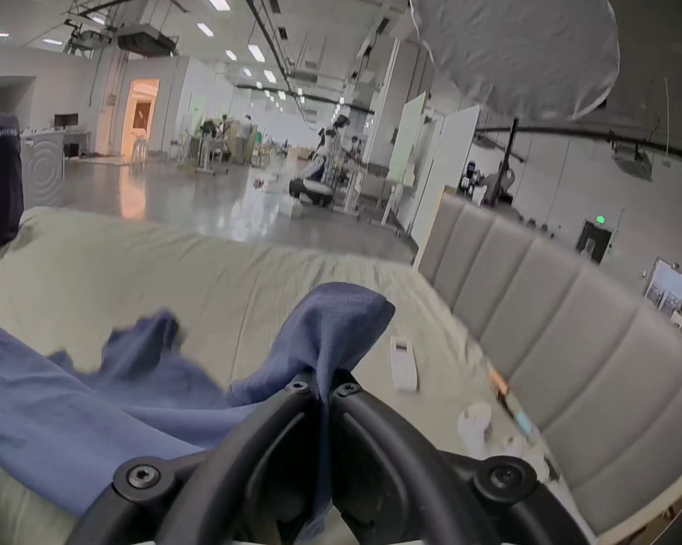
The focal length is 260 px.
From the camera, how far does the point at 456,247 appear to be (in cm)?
80.1

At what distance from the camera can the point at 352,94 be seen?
19.232 feet

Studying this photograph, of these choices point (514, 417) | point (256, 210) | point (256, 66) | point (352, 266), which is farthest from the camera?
point (256, 66)

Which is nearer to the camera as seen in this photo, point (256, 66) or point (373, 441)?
point (373, 441)

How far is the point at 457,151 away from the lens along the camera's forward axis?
7.840 feet

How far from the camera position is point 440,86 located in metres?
4.947

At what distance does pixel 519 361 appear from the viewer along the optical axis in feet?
1.567

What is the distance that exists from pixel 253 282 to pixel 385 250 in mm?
2881

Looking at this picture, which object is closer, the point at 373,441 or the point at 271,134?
the point at 373,441

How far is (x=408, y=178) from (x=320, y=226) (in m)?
1.571

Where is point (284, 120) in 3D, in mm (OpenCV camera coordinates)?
(-1451, -4032, 5912)

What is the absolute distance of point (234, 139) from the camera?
5654 millimetres

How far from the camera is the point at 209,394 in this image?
0.350 meters

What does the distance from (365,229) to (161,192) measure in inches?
133.15

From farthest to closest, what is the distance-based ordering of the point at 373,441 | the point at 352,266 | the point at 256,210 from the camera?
the point at 256,210
the point at 352,266
the point at 373,441

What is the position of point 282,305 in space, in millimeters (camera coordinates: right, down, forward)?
(-153, 88, 665)

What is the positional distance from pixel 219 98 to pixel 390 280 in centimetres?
727.3

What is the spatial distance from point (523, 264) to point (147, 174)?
5.786 m

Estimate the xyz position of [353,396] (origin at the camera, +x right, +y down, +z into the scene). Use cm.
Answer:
(0.5, 4.4, 8.5)

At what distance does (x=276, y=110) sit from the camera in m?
5.888

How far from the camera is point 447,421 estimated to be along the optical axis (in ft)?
1.426

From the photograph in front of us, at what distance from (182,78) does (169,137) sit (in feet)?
5.453

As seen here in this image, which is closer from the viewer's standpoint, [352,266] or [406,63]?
[352,266]
